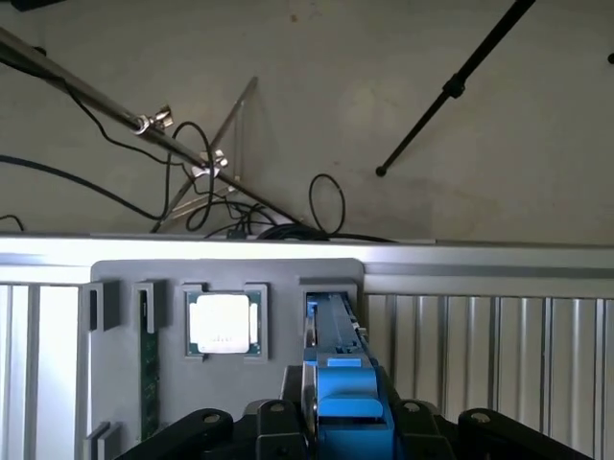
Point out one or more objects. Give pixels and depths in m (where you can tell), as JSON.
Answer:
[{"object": "grey holder", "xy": [287, 277], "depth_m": 0.281}, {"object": "processor chip", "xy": [223, 322], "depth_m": 0.268}, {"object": "disk", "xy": [338, 365]}]

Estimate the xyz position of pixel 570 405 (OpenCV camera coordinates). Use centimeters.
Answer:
(20.3, 13.2, 28.6)

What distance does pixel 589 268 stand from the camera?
28.6 centimetres

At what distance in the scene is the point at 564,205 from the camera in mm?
1102

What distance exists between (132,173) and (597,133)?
4.544 ft

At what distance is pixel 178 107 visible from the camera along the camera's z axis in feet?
3.685

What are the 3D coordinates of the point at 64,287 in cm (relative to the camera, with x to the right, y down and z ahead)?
(-18.9, 4.1, 29.2)

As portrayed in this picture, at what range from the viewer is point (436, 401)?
0.288 metres

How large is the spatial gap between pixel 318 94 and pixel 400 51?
0.280m

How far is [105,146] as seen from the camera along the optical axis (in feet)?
3.704

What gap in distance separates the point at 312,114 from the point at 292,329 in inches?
36.97

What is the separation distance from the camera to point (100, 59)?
113.2 centimetres

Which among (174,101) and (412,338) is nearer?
(412,338)

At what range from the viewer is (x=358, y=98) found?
3.667ft

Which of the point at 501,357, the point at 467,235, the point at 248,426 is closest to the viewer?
the point at 248,426

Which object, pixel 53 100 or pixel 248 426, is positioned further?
pixel 53 100

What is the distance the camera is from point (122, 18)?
1130mm

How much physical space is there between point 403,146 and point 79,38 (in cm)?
102.4
